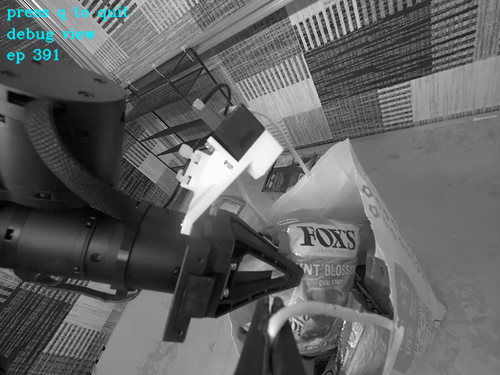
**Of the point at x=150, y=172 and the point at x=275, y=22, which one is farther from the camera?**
the point at x=150, y=172

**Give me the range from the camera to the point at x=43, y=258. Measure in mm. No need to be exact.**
144 mm

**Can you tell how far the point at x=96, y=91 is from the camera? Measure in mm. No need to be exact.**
126 mm

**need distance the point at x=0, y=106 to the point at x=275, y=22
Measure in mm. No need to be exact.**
537 mm

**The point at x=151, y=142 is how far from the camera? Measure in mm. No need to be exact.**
900 mm

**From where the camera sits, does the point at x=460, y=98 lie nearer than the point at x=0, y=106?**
no

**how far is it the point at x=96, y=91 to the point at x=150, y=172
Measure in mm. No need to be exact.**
842 mm

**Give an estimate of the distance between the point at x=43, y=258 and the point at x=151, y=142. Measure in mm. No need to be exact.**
821 mm

